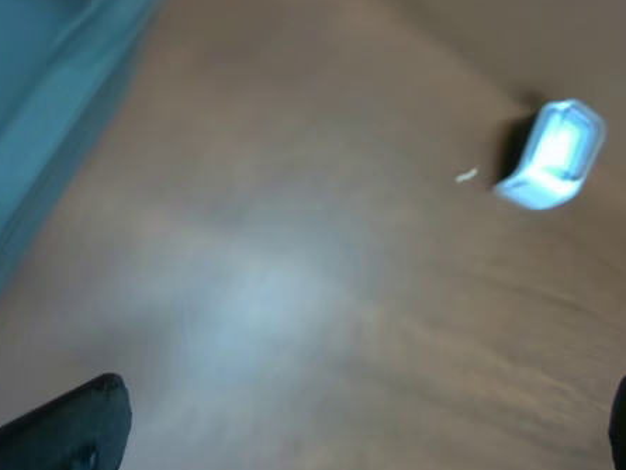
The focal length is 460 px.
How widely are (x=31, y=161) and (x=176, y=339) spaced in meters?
0.186

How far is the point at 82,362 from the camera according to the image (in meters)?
0.403

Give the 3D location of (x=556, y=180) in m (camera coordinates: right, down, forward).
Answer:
(0.318, -0.071, 0.565)

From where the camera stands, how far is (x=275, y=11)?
52.4 centimetres

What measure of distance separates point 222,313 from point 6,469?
1.262 ft

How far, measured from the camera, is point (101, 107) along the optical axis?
0.435 metres

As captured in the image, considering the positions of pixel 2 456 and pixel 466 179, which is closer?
pixel 2 456

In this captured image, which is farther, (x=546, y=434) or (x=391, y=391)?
(x=546, y=434)

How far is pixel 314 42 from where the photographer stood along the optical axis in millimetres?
536

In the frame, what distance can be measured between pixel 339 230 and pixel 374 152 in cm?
10.8

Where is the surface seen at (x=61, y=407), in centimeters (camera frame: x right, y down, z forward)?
(-4.2, 2.9, 8.1)

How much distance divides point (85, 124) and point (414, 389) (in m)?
0.421

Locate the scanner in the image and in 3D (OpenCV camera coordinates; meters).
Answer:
[552, 152], at (0.307, -0.106, 0.557)

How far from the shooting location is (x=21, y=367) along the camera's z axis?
1.274ft

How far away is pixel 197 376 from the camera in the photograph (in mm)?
432

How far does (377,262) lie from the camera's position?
0.519m

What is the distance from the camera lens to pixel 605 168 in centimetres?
70.1

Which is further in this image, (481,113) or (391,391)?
(481,113)
